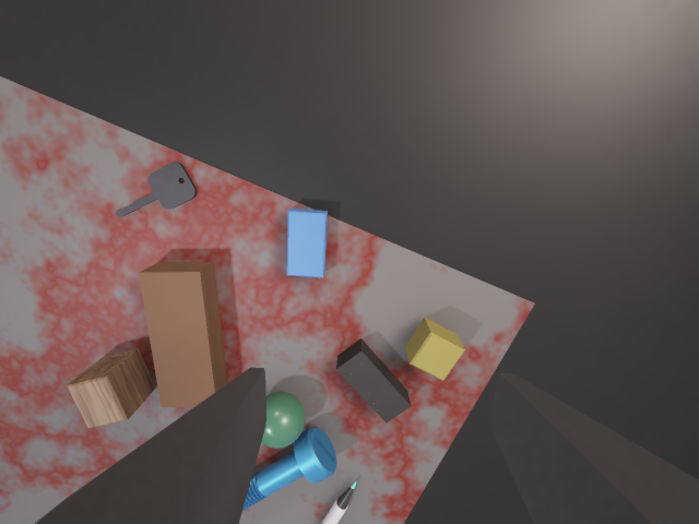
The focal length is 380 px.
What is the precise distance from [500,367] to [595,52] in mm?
225

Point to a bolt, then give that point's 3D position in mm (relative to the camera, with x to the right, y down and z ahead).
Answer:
[304, 461], at (-34, 147, 281)

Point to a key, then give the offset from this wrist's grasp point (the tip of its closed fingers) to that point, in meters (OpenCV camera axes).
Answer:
(165, 189), offset (-0.136, -0.089, 0.153)

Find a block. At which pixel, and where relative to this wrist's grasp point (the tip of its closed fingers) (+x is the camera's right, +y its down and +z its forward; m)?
(434, 348), offset (0.050, 0.021, 0.154)

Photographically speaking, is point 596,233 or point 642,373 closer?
point 596,233

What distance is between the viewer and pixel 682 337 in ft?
0.949

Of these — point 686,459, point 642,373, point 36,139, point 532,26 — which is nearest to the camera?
point 532,26

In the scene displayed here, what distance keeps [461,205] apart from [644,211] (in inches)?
5.01

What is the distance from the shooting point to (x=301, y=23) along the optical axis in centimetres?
23.8

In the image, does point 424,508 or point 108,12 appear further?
point 424,508

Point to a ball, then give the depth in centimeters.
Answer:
(283, 419), 27.2 centimeters

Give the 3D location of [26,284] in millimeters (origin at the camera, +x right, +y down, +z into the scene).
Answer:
(-242, 17, 286)

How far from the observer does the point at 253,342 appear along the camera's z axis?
29.5cm

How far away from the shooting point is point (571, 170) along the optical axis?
0.258m

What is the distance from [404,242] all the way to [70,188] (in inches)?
9.37

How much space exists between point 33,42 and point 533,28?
31.6 cm

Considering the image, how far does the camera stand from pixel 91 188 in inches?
10.48

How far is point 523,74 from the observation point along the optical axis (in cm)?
24.3

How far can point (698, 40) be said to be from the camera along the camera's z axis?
0.237m

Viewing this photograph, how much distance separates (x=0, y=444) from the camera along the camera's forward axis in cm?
32.5

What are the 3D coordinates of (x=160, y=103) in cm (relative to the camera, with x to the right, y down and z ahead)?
(-12.5, -10.5, 25.1)
